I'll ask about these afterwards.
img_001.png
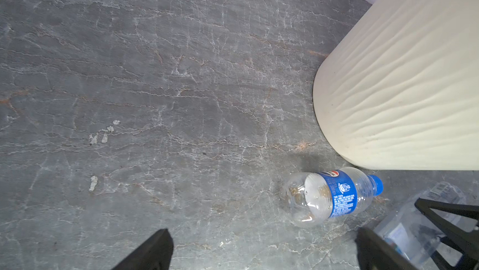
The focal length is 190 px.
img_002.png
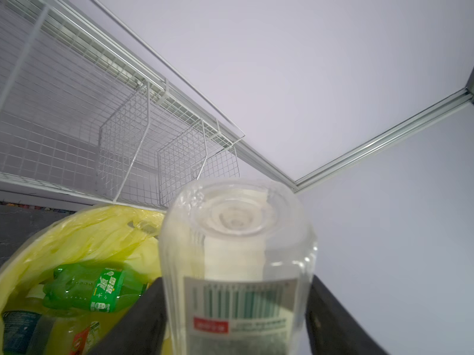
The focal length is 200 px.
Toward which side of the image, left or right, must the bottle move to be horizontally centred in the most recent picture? right
